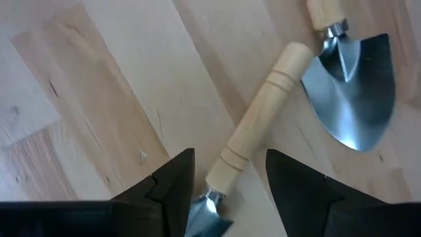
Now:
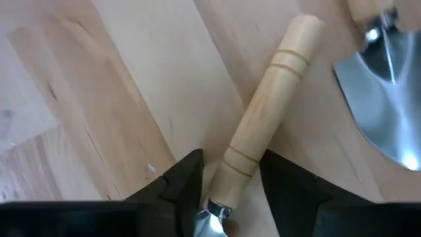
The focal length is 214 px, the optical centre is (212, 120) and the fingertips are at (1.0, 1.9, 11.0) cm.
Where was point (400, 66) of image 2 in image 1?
[351, 68]
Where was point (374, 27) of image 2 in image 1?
[329, 36]
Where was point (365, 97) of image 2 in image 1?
[322, 93]
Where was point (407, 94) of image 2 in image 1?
[354, 91]
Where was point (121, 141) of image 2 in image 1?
[117, 133]
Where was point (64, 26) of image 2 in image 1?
[62, 31]
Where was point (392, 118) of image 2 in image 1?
[341, 109]
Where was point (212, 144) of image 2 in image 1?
[197, 135]
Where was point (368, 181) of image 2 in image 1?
[323, 158]
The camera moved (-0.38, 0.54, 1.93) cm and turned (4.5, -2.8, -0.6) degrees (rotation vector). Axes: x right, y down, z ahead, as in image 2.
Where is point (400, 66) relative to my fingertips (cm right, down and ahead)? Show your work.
Match in image 1: (351, 68)
Lens distortion: small
Without the rotation = (351, 68) rotated by (-4.5, 2.8, 0.6) degrees = (364, 86)
Shift in x = 364 − 400 = -36 px
Pixels from centre = 364 − 212 = 152 px
Depth = (focal length × move right − pixels from centre × move ahead) / shift = (214 × (-0.38) − 152 × 1.93) / (-36) = (-81.32 − 293.36) / (-36) = -374.68 / (-36) = 10.4 cm
Right of the camera ≈ 9.3 cm
Down from the camera ≈ -2.7 cm
From the fingertips = (right, down, depth) − fingertips = (9.3, -2.7, 10.4) − (1.0, 1.9, 11.0) = (8.3, -4.6, -0.6) cm
Between the fingers? no
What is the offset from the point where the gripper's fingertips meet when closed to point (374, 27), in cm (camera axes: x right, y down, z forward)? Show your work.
Match in image 1: (329, 36)
Lens distortion: small
Without the rotation = (329, 36) rotated by (-4.5, 2.8, 0.6) degrees = (340, 54)
Shift in x = 340 − 374 = -34 px
Pixels from centre = 340 − 212 = 128 px
Depth = (focal length × move right − pixels from centre × move ahead) / shift = (214 × (-0.38) − 128 × 1.93) / (-34) = (-81.32 − 247.04) / (-34) = -328.36 / (-34) = 9.7 cm
Right of the camera = (x − centre x) × depth / focal length = (374 − 212) × 9.7 / 214 = 7.3 cm
Down from the camera = (y − centre y) × depth / focal length = (27 − 120) × 9.7 / 214 = -4.2 cm
From the fingertips = (right, down, depth) − fingertips = (7.3, -4.2, 9.7) − (1.0, 1.9, 11.0) = (6.3, -6.1, -1.3) cm
Between the fingers? no
